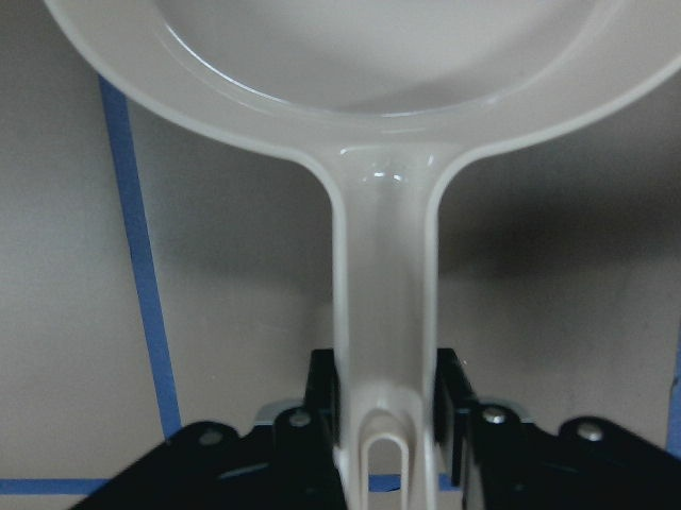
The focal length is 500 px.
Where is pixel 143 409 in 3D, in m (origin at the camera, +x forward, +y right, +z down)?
(0.238, -0.099, 0.075)

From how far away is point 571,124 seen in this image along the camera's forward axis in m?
0.140

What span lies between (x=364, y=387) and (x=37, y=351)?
0.169 m

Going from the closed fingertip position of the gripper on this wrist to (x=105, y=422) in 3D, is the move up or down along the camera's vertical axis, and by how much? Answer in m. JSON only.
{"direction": "down", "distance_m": 0.044}

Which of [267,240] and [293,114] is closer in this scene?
[293,114]

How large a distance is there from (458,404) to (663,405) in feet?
0.513

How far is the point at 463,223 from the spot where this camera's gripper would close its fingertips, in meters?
0.079

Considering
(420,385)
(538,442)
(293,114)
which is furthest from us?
(293,114)

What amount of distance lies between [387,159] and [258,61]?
6.7 centimetres

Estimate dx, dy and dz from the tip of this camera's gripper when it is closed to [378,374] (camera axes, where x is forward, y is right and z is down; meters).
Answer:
(0.001, -0.002, 0.000)

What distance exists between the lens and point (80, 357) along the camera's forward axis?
0.766 feet

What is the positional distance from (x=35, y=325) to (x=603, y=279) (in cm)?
25.5

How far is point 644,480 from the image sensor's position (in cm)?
8.9

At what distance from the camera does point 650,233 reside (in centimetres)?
20.4

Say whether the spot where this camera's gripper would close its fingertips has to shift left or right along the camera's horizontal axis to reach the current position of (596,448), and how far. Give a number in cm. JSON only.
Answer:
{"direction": "right", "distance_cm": 3.8}

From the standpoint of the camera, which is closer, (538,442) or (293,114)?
(538,442)

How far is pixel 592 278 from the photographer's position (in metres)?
0.210

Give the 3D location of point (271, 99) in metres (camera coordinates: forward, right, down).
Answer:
(0.186, -0.029, -0.058)

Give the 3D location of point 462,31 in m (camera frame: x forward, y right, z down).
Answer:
(0.183, 0.041, -0.082)

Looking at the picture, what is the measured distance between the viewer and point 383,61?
0.185 metres

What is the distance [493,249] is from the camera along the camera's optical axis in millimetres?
209

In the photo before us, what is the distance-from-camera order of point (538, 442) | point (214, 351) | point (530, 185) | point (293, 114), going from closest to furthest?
1. point (538, 442)
2. point (293, 114)
3. point (530, 185)
4. point (214, 351)

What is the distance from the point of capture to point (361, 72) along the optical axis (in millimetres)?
186

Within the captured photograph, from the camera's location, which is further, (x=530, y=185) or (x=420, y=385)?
(x=530, y=185)

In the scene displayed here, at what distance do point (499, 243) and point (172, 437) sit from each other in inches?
5.94

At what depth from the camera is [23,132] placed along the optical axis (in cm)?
20.8

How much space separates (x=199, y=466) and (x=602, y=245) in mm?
179
